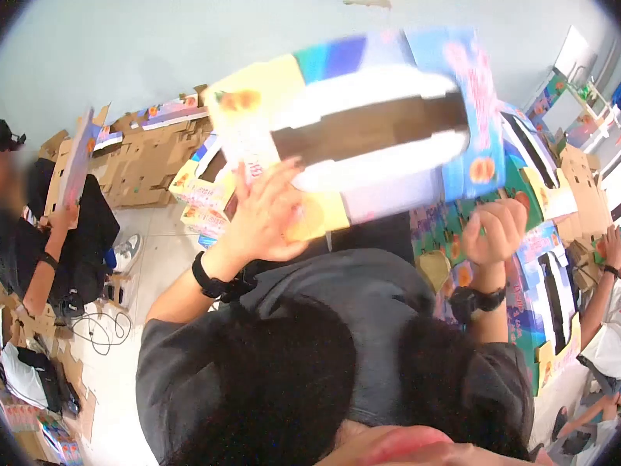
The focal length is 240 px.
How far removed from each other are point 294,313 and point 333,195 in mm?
162

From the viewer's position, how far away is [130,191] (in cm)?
107.6

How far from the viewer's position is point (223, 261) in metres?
0.306

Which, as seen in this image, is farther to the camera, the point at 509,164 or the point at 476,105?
the point at 509,164

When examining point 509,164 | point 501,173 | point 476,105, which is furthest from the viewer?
point 509,164

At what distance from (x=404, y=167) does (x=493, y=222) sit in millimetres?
136

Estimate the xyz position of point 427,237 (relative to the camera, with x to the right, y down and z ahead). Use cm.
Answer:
(46.0, 1.9, 86.0)

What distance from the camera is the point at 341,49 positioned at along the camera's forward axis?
0.726ft

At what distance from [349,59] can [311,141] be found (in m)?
0.152

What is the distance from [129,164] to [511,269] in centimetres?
187.8

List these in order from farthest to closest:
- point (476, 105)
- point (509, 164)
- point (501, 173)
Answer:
point (509, 164) > point (501, 173) > point (476, 105)

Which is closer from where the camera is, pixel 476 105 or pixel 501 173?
pixel 476 105

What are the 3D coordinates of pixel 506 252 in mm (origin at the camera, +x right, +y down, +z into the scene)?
(233, 24, 210)

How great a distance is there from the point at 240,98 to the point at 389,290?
383mm

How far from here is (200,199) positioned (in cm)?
67.0

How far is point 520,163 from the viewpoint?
14.57 inches

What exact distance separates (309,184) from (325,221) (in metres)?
0.056

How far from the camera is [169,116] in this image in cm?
123.0

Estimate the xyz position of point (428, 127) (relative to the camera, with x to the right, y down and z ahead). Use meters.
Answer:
(0.203, -0.182, 0.344)

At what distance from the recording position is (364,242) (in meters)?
0.434

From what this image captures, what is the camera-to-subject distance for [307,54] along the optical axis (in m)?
0.224

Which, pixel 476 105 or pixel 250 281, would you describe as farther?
pixel 250 281

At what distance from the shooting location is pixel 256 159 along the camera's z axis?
29.3 centimetres
